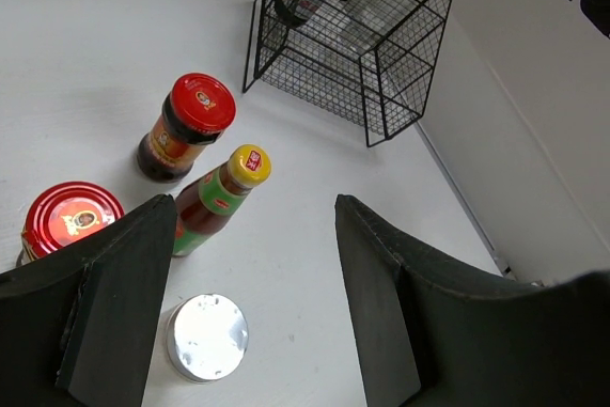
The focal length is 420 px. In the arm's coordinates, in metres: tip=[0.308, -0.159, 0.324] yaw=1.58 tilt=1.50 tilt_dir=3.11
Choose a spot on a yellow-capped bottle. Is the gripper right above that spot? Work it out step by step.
Yellow-capped bottle: at (207, 203)
Going straight down, the gripper lands at: (92, 343)
Gap right in the picture ≈ 0.051 m
Gap up in the picture ≈ 0.098 m
Picture right, in the arm's axes = (cos(yaw), sin(yaw)) = (cos(1.58), sin(1.58)) = (-0.009, 1.000)
Picture up, in the arm's axes = (-sin(yaw), cos(yaw)) = (-1.000, -0.009)
Move = gap right * picture right + gap up * picture up = 0.051 * (-0.009, 1.000) + 0.098 * (-1.000, -0.009) = (-0.098, 0.050) m
New position = tip + move = (0.308, -0.159) + (-0.098, 0.050) = (0.210, -0.109) m
Distance to move = sqrt((-0.098)^2 + 0.050^2) = 0.110 m
Lined up (within 0.02 m)? 0.110 >= 0.02, so no
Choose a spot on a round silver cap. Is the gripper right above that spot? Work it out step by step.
Round silver cap: at (207, 337)
Going straight down, the gripper lands at: (92, 343)
Gap right in the picture ≈ 0.053 m
Gap up in the picture ≈ -0.013 m
Picture right, in the arm's axes = (cos(yaw), sin(yaw)) = (cos(1.58), sin(1.58)) = (-0.009, 1.000)
Picture up, in the arm's axes = (-sin(yaw), cos(yaw)) = (-1.000, -0.009)
Move = gap right * picture right + gap up * picture up = 0.053 * (-0.009, 1.000) + (-0.013) * (-1.000, -0.009) = (0.013, 0.053) m
New position = tip + move = (0.308, -0.159) + (0.013, 0.053) = (0.321, -0.106) m
Distance to move = sqrt(0.013^2 + 0.053^2) = 0.055 m
Lined up (within 0.02 m)? 0.055 >= 0.02, so no
